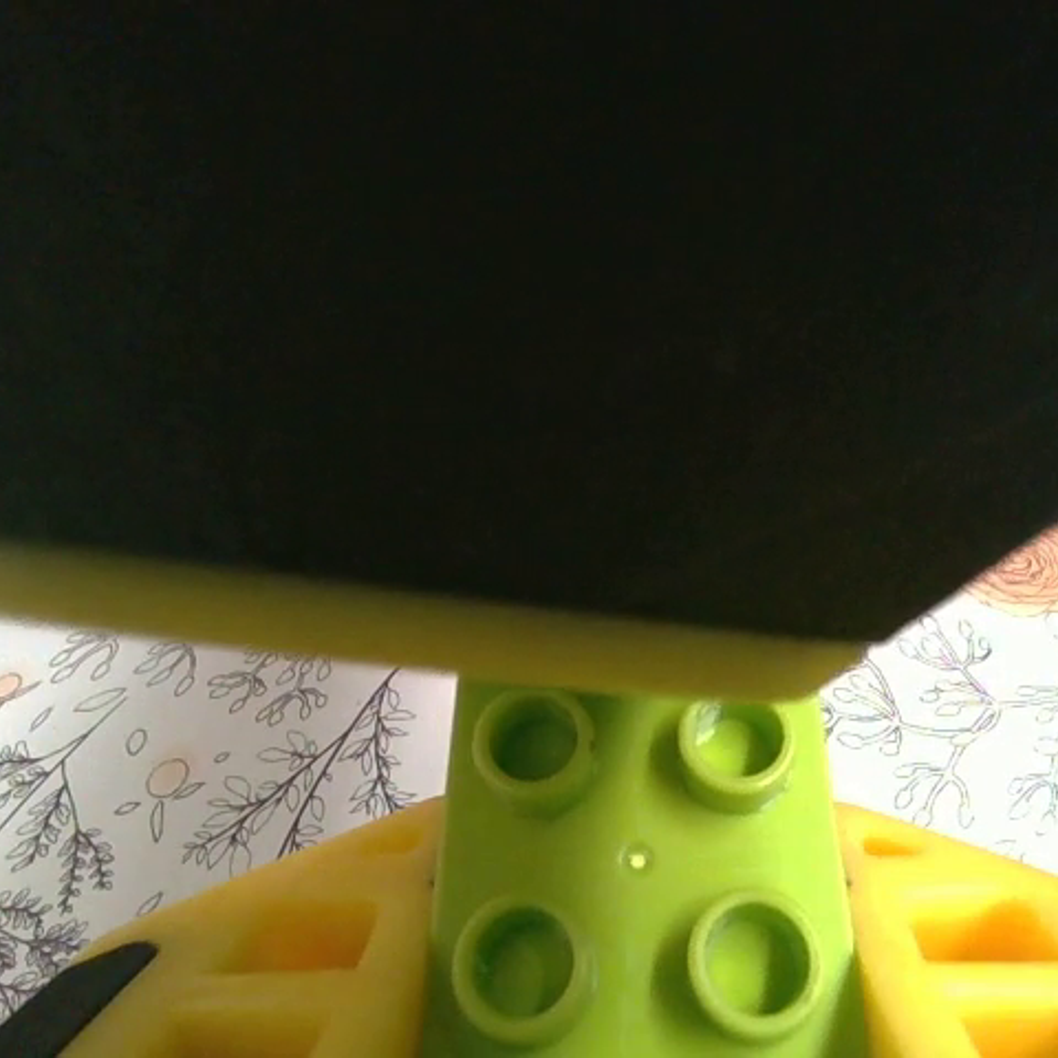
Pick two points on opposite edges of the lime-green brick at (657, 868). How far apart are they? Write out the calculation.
True size ≈ 3.3 cm
Edge pixels: (437, 868), (845, 868)
Apparent size = 845 - 437 = 408 px
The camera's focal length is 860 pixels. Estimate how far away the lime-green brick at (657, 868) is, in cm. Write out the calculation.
Depth = focal length × true size / apparent size = 860 × 3.3 / 408 = 7.0 cm
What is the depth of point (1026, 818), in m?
0.174
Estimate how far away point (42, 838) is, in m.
0.181
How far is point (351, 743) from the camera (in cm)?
19.3
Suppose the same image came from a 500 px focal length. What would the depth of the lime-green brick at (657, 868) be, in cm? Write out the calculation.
Depth = focal length × true size / apparent size = 500 × 3.3 / 408 = 4.0 cm
